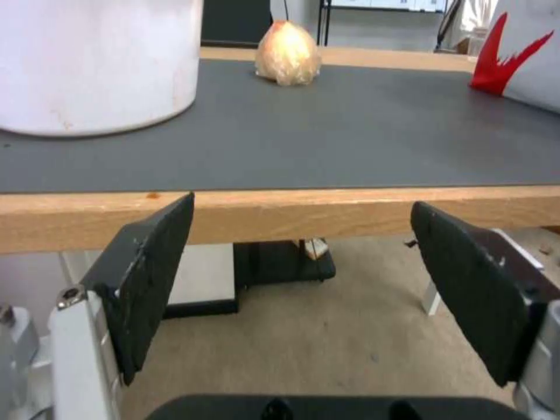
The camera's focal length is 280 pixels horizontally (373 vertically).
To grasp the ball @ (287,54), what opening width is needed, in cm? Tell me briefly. Edge to edge, the ball @ (287,54) spans 9.3cm.
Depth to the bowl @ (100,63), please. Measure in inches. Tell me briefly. The camera sees the bowl @ (100,63) at a depth of 8.6in.
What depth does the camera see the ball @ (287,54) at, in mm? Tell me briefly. The distance from the camera to the ball @ (287,54) is 383mm.
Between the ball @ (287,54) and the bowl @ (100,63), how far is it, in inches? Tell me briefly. Between the bowl @ (100,63) and the ball @ (287,54), the distance is 9.3in.
